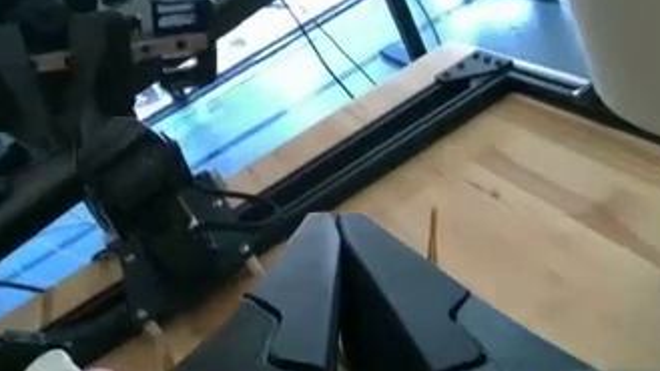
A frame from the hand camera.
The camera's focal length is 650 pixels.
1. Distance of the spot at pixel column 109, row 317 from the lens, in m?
0.59 m
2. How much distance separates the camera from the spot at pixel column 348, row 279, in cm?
9 cm
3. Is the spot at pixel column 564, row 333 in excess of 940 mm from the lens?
no
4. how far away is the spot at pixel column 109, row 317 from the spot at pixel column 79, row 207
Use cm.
31 cm
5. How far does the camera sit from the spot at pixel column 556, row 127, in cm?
58 cm
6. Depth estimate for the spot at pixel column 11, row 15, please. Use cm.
32 cm
